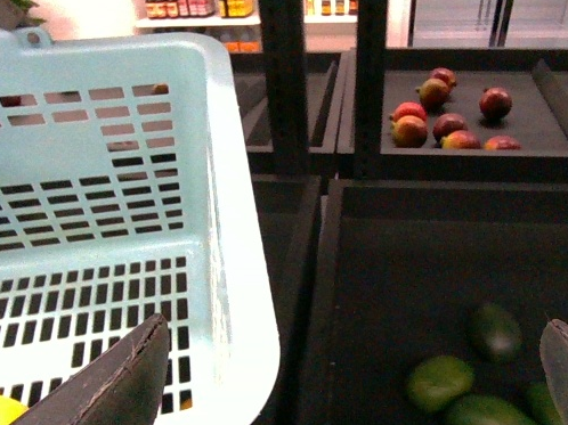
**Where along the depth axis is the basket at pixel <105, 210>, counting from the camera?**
42.2cm

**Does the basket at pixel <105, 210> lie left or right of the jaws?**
left

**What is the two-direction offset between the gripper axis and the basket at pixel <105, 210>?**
left: 20.7cm, then down: 12.4cm

